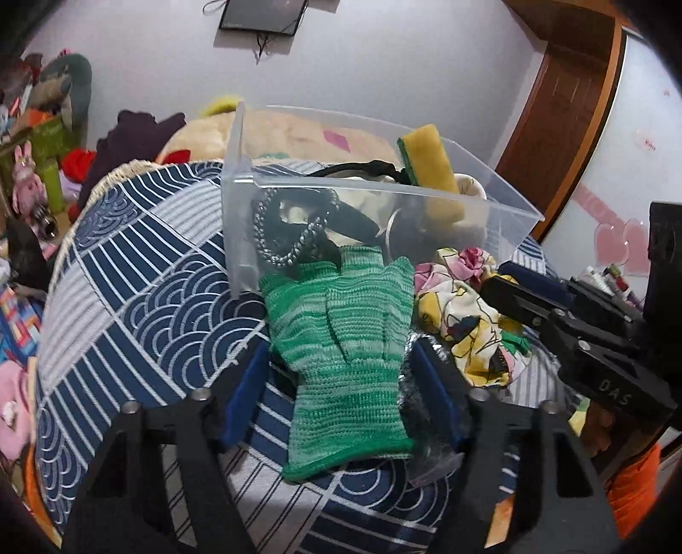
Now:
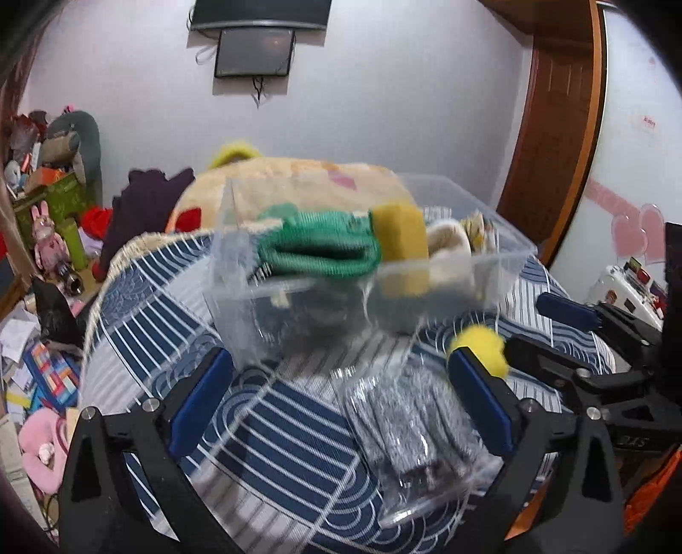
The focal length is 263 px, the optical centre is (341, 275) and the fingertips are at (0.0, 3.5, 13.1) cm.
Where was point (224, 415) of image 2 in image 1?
[213, 349]
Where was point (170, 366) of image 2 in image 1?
[149, 291]
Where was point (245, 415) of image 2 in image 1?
[238, 350]
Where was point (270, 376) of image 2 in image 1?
[269, 307]
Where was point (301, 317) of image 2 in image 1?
[318, 237]
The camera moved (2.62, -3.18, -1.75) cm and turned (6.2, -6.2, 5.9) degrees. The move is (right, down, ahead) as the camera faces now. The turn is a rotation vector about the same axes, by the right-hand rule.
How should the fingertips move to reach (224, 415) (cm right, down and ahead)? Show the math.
Match in image 1: (213, 349)
Lens distortion: too large to triangulate
Estimated depth ~ 13.7 cm
Right of the camera ~ -7.4 cm
Down from the camera ~ 8.9 cm
From the fingertips = (right, down, depth) - fingertips = (-7.4, 8.9, 13.7) - (0.0, 3.5, 13.1) = (-7.4, 5.4, 0.6) cm
Between the fingers? no
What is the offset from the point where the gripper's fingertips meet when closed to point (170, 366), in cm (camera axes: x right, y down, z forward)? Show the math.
Match in image 1: (149, 291)
Lens distortion: too large to triangulate
Estimated depth ~ 15.5 cm
Right of the camera ~ -12.6 cm
Down from the camera ~ 6.7 cm
From the fingertips = (right, down, depth) - fingertips = (-12.6, 6.7, 15.5) - (0.0, 3.5, 13.1) = (-12.6, 3.2, 2.4) cm
Between the fingers? no
